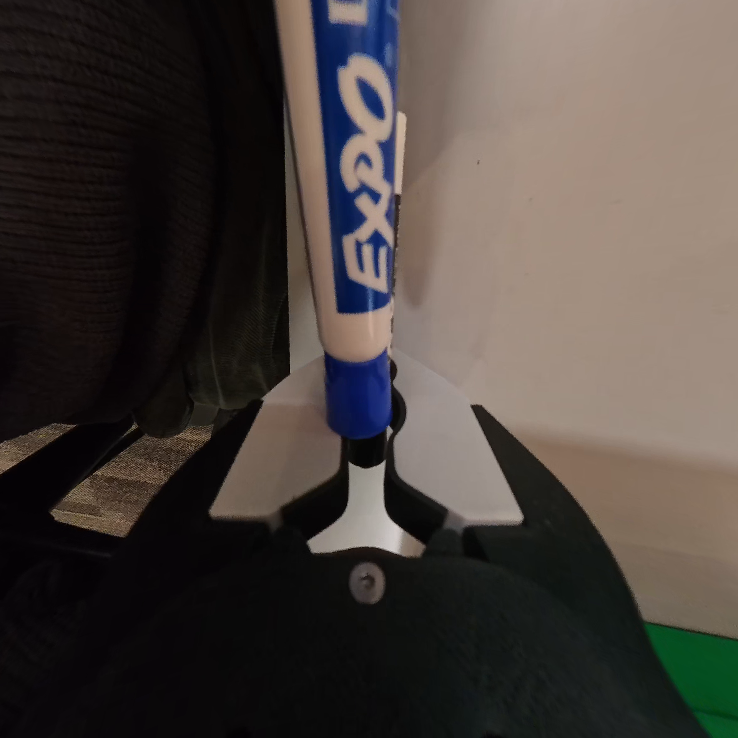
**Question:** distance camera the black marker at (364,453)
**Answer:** about 98mm

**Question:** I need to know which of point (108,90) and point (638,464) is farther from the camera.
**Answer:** point (638,464)

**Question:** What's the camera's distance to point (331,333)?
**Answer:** about 68mm

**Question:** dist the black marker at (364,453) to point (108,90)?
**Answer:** about 173mm

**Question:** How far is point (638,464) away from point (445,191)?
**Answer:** about 188mm

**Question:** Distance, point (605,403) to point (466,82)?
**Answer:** about 168mm

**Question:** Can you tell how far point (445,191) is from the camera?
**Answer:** about 140mm

